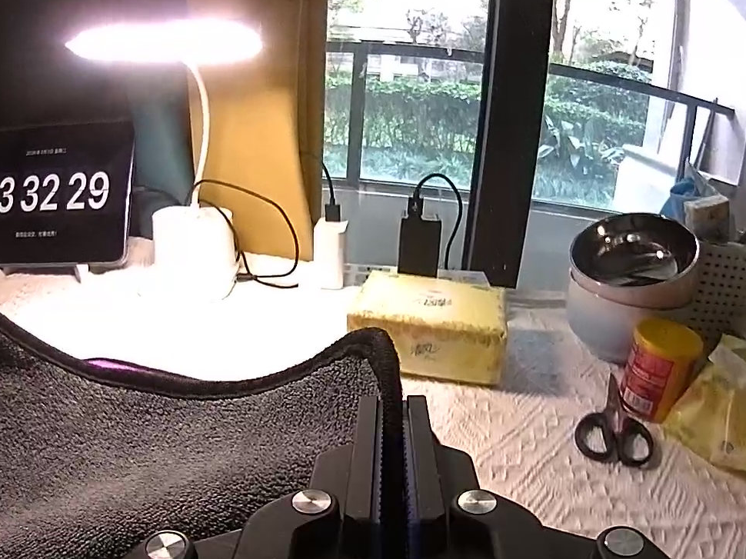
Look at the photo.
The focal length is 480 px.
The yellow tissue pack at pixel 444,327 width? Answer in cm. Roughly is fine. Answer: roughly 12 cm
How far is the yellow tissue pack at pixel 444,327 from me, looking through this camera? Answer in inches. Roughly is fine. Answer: The yellow tissue pack at pixel 444,327 sits about 13 in away.
